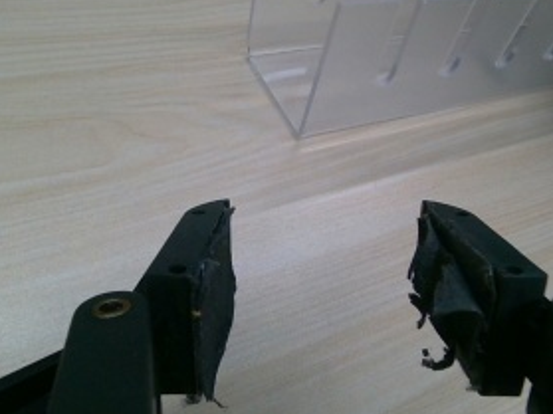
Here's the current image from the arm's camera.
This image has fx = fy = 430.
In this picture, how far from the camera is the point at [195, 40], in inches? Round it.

9 inches

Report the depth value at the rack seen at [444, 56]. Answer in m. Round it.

0.19 meters

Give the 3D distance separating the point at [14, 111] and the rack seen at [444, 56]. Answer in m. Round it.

0.19 meters

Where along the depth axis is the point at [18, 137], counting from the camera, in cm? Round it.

18 centimeters

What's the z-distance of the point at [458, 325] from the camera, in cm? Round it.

8 centimeters

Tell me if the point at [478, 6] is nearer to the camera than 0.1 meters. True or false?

false

